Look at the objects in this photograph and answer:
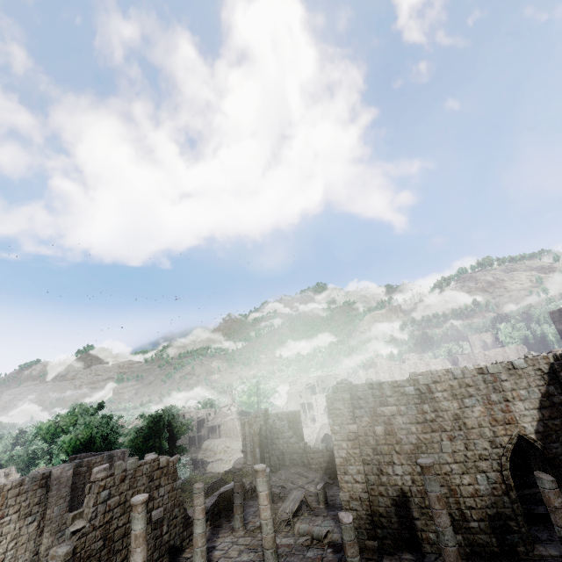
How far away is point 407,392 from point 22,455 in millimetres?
46151

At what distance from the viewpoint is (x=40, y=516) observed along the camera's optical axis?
62.8 feet

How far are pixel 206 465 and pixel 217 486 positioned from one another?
3782 cm

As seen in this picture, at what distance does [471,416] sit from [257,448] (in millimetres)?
17659

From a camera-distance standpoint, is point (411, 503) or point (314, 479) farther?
point (314, 479)

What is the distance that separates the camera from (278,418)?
34.4 metres

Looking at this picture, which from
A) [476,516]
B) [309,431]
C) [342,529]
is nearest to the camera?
[342,529]

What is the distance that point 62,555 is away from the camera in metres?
10.1

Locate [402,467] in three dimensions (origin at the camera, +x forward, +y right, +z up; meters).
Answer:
(13.05, 5.65, -8.66)

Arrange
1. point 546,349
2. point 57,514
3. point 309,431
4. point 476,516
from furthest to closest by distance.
point 546,349
point 309,431
point 57,514
point 476,516

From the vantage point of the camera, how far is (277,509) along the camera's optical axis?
56.9 ft

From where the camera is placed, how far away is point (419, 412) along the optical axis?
44.2 ft

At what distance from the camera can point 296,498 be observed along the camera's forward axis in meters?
17.5

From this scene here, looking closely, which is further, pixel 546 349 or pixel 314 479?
pixel 546 349

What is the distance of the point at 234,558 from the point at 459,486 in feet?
35.7

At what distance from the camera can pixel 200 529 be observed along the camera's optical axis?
12.9 metres

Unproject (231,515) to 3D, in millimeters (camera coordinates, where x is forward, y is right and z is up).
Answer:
(18344, -3239, -15277)

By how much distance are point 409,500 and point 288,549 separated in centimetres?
622

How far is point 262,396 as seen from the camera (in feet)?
244

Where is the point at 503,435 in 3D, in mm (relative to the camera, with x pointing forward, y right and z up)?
(12078, 9568, -6624)

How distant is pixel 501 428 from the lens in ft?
39.9

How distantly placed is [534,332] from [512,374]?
65.2m

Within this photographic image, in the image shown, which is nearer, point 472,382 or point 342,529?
point 342,529
